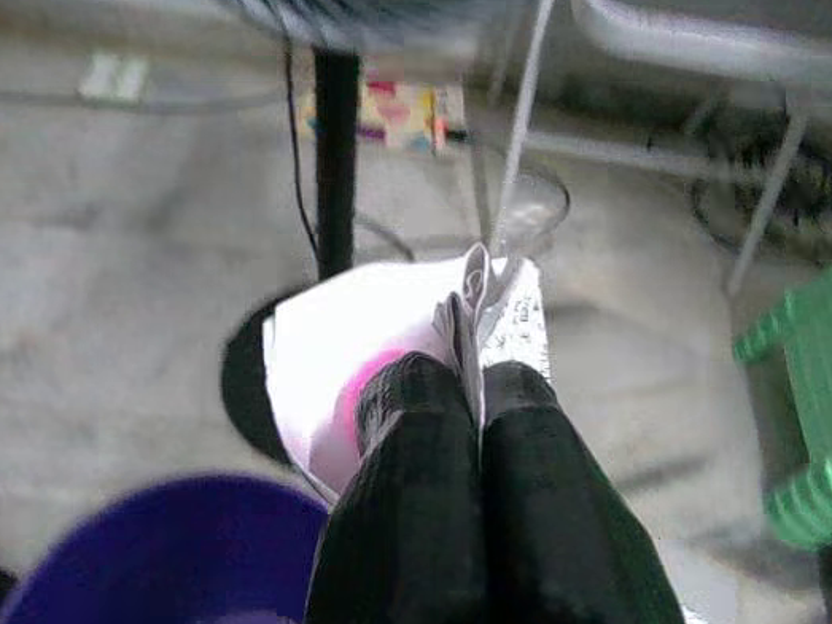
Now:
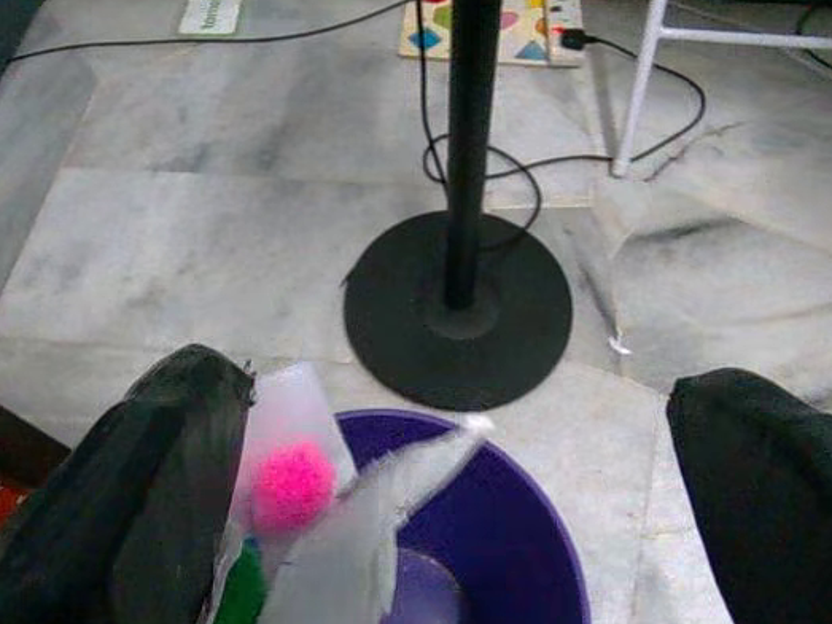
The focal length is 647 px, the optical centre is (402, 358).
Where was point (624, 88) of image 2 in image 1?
[497, 182]
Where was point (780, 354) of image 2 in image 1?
[624, 428]
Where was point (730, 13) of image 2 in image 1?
[593, 125]
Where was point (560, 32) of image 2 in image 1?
[445, 131]
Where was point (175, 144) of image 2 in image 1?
[63, 200]
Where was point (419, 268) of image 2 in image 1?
hidden
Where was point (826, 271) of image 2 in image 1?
[666, 355]
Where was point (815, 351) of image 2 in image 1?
[655, 426]
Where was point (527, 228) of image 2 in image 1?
hidden
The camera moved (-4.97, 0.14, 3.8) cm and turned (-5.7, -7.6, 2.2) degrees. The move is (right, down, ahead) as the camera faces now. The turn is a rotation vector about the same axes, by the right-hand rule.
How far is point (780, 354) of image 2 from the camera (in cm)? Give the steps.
Match in image 1: (624, 428)
Lens distortion: small
Corrected for the turn = (624, 428) rotated by (5.7, 7.6, -2.2) degrees = (725, 355)
Parallax in x = 725 - 780 = -55 px
Pixels from centre = 725 - 402 = 323 px
Depth = (focal length · move right - pixels from centre · move ahead) / parallax = (647 · (-4.97) - 323 · 3.8) / (-55) = (-3215.59 - 1227.4) / (-55) = -4442.99 / (-55) = 80.8 cm
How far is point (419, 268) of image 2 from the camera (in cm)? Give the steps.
Match in image 1: hidden, so can't triangulate
Estimated depth ≈ 83.9 cm
